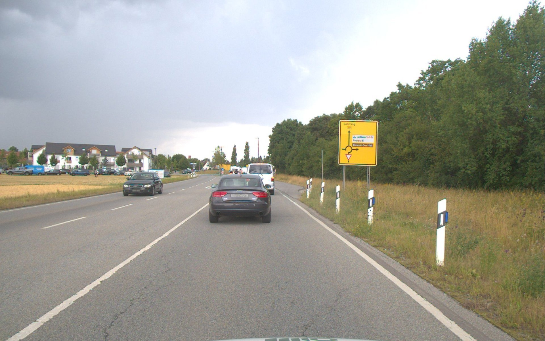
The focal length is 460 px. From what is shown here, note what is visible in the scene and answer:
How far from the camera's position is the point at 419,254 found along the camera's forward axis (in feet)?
27.0

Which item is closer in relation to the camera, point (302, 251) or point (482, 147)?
point (302, 251)

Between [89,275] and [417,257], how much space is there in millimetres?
5349

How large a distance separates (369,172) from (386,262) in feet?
130

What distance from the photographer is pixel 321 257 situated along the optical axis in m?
8.11

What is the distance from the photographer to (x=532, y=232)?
995cm

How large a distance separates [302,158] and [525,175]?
52223 mm

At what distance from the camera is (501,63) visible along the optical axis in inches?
946

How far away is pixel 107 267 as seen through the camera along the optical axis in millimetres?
7204

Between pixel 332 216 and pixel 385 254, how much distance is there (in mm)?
6216

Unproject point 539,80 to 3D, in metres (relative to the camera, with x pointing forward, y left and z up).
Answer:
(27.02, -15.45, 4.91)

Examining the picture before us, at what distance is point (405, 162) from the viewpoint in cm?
3937

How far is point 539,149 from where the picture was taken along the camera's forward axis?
1968 centimetres

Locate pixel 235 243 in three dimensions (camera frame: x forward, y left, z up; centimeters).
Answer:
(947, 85, -150)

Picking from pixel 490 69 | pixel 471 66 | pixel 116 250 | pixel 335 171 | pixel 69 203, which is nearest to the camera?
pixel 116 250

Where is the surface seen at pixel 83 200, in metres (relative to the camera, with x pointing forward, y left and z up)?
(24.09, 10.15, -1.64)

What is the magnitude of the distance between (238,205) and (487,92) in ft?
56.2

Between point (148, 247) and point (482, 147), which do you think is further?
point (482, 147)

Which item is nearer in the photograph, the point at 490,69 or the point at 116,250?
the point at 116,250

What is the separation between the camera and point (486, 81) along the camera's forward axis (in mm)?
24947

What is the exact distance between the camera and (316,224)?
13.4 m

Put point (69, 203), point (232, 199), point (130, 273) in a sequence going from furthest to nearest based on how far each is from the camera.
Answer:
point (69, 203)
point (232, 199)
point (130, 273)

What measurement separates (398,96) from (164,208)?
5316 cm
